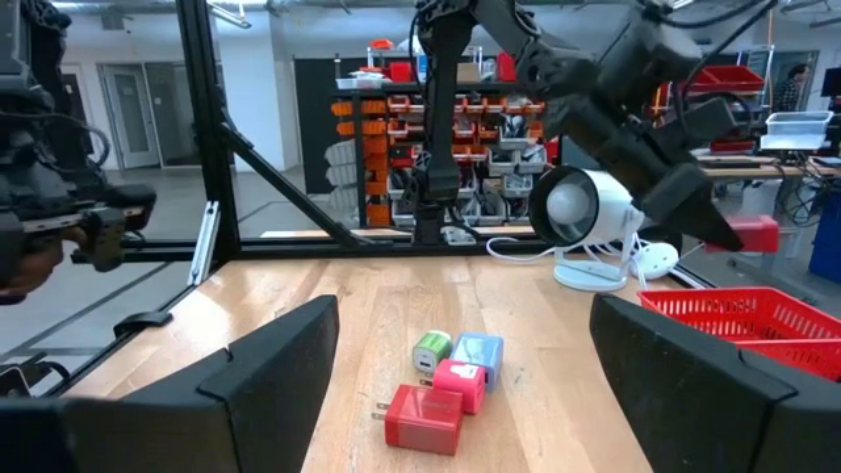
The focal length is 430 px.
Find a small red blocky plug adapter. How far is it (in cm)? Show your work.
Location: (422, 418)
Opposite edges: (386, 413), (460, 425)
Size in pixels = √((460 - 386)² + (425 - 413)²) = 75 px
Real size ≈ 5.6 cm
Depth = focal length · real size / size in pixels = 430 · 5.6 / 75 = 32.1 cm
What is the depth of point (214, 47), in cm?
66.3
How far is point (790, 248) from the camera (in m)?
2.613
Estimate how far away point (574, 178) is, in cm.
55.7
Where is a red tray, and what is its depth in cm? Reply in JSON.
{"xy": [757, 317], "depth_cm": 45.0}
